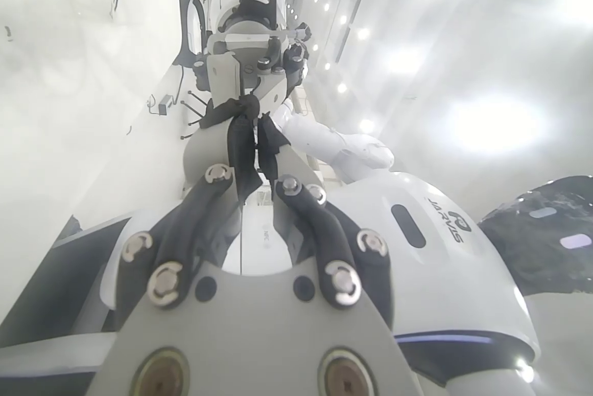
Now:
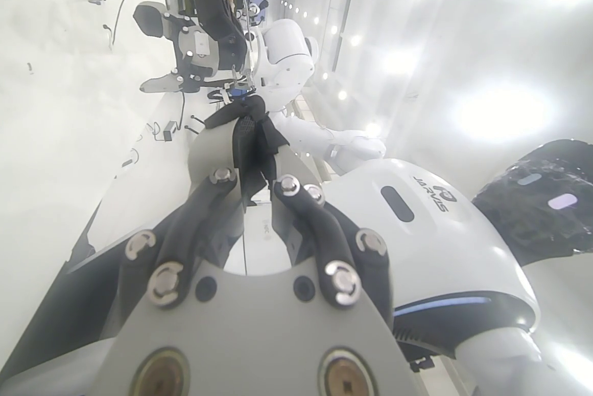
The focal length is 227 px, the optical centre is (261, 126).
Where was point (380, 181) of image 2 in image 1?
[391, 198]
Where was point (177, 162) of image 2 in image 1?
[169, 138]
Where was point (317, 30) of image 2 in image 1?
[326, 18]
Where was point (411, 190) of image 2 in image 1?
[425, 213]
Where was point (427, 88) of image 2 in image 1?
[427, 92]
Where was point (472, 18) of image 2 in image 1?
[484, 27]
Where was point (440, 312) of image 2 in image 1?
[441, 346]
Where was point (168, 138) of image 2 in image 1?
[163, 112]
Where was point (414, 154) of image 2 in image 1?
[403, 155]
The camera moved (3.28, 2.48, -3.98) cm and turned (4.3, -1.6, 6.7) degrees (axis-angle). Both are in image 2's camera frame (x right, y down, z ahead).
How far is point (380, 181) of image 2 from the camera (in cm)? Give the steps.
Match in image 1: (391, 198)
Lens distortion: small
Corrected for the turn = (391, 198) rotated by (-4.3, 1.6, -6.7) degrees = (412, 202)
Parallax in x = 412 - 380 = 32 px
Pixels from centre = 412 - 261 = 151 px
Depth = (focal length × move right - pixels from centre × move ahead) / parallax = (227 × 3.28 - 151 × (-3.98)) / 32 = (744.56 - (-600.98)) / 32 = 1345.54 / 32 = 42.0 cm
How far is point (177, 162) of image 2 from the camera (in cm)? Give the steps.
Match in image 1: (169, 138)
Lens distortion: small
Corrected for the turn = (169, 138) rotated by (-4.3, 1.6, -6.7) degrees = (179, 165)
Parallax in y = 165 - 162 = 3 px, too small to triangulate
Depth by eye ≈ 281.4 cm
